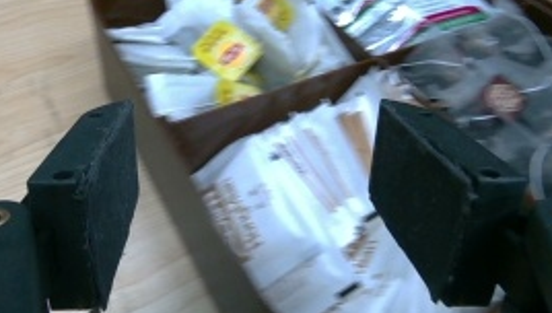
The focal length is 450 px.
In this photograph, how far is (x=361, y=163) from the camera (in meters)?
0.200

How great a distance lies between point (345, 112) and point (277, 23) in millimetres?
79

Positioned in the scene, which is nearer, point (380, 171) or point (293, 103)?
point (380, 171)

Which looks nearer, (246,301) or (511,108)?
(246,301)

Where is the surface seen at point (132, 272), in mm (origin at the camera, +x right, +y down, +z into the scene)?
(-65, 53, 199)

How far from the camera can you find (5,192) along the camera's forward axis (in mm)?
213

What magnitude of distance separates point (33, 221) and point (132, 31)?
190 mm

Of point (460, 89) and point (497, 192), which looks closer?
point (497, 192)

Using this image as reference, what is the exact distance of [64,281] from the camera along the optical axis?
76 millimetres

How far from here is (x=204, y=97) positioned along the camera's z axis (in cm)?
21.7

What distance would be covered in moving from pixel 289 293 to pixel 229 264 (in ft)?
0.122

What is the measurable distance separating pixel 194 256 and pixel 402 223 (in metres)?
0.119

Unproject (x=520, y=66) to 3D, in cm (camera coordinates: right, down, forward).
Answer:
(12.0, -4.4, 23.3)

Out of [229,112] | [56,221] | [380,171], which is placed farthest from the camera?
[229,112]

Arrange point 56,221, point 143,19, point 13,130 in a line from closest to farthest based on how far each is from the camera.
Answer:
1. point 56,221
2. point 13,130
3. point 143,19

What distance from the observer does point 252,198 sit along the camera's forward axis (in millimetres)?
194

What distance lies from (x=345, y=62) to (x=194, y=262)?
0.427 ft

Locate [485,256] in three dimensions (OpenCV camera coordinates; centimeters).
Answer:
(3.6, 1.7, 8.3)

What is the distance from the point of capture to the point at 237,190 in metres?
0.199

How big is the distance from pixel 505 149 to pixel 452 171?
14.6 cm

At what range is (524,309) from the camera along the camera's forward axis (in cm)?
7.7

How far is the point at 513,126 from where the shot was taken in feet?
0.712

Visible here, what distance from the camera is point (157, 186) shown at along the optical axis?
0.727 ft
